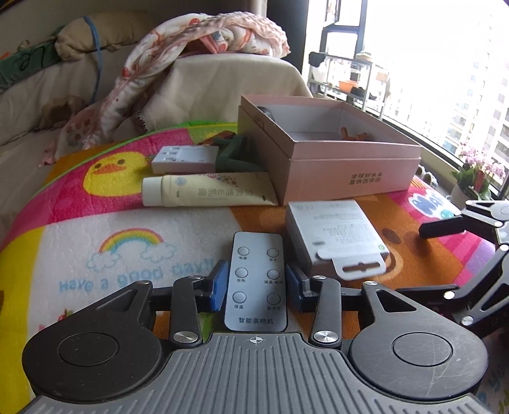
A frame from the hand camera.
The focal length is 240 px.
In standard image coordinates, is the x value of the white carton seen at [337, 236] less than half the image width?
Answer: no
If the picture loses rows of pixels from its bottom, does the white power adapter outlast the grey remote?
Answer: yes
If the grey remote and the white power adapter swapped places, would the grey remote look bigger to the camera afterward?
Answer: no
